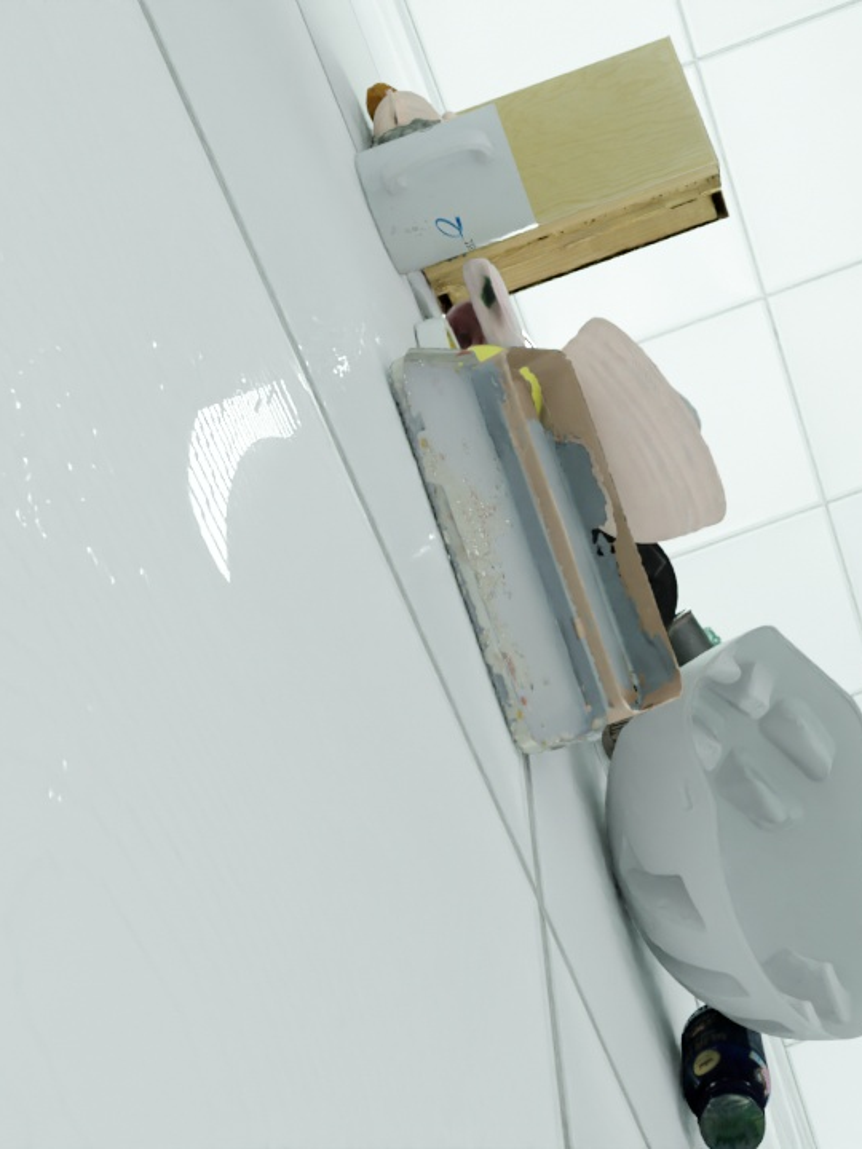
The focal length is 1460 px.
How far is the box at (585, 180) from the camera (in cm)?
120.0
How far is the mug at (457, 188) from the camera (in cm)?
95.0
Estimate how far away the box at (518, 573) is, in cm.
78.6
